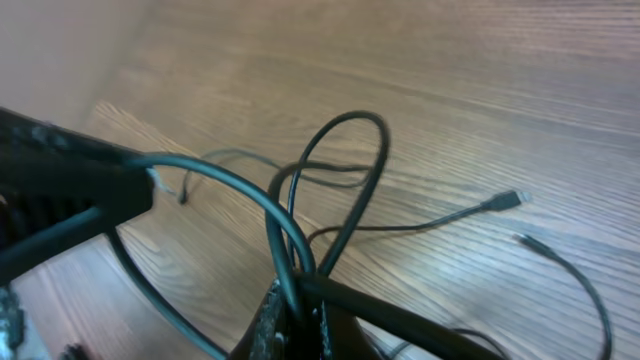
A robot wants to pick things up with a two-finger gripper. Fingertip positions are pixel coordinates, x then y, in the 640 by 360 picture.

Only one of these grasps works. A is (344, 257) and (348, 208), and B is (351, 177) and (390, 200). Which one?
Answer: B

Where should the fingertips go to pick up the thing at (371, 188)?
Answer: [[335, 210], [384, 211]]

